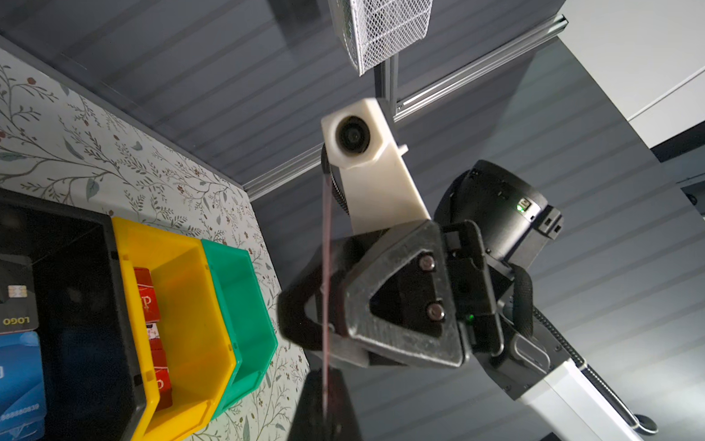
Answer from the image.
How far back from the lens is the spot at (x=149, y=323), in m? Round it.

Roughly 0.30 meters from the viewpoint.

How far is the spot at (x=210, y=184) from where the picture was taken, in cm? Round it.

Depth: 60 centimeters.

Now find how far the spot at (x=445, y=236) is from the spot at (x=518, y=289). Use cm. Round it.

I'd say 11 centimeters.

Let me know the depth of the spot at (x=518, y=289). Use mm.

233 millimeters from the camera.

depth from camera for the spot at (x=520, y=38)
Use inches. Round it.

Somewhere near 32 inches.

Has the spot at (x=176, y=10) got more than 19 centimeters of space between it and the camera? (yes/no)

Yes.

